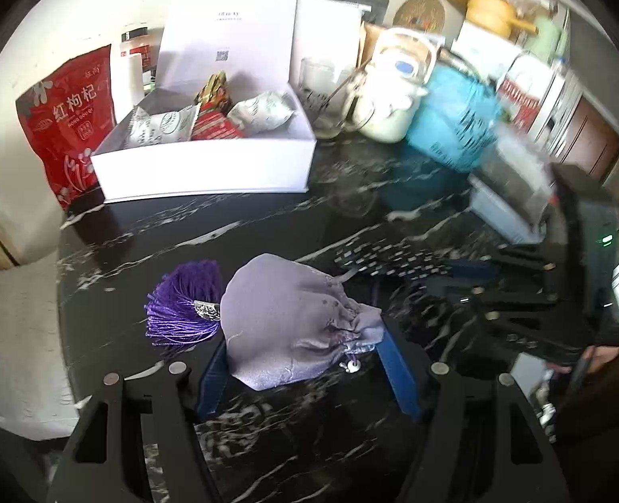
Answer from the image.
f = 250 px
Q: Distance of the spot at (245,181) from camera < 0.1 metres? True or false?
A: False
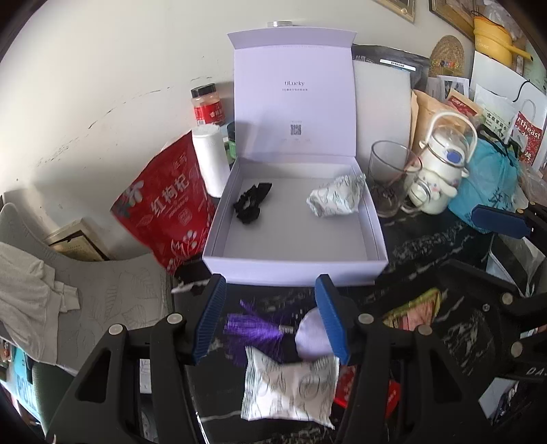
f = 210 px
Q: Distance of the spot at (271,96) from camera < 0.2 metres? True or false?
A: False
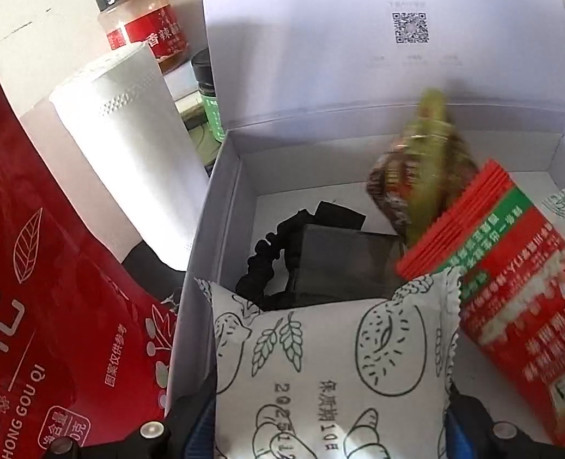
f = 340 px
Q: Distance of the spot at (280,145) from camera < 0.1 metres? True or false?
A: False
